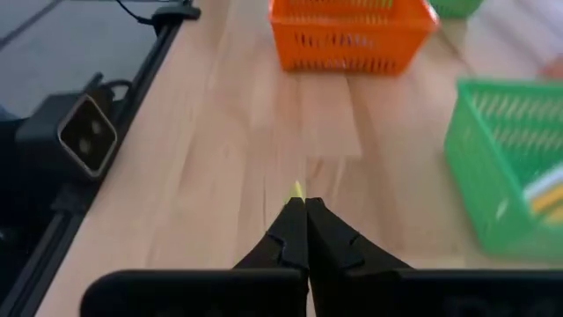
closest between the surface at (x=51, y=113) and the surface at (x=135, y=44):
surface at (x=51, y=113)
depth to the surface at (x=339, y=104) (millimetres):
263
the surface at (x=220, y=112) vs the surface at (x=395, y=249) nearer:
surface at (x=395, y=249)
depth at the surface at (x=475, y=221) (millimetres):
178
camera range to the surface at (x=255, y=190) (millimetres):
202
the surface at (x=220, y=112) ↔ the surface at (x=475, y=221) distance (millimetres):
209
